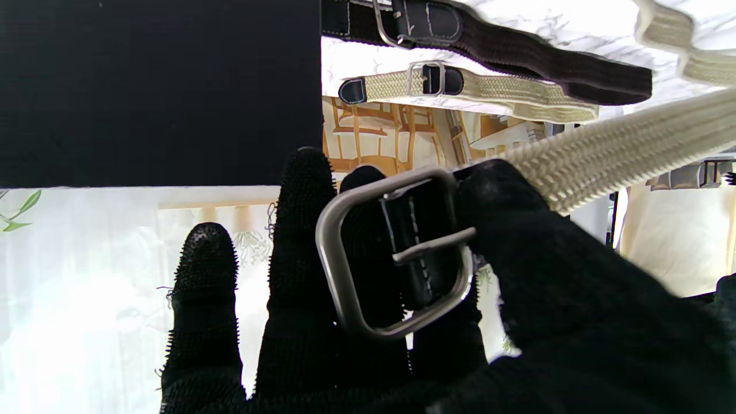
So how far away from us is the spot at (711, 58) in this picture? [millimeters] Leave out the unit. 355
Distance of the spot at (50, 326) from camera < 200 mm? No.
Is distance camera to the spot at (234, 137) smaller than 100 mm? No.
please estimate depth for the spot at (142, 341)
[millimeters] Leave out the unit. 507
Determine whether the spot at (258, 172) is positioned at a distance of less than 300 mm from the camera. Yes.
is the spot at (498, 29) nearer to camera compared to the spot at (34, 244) Yes.
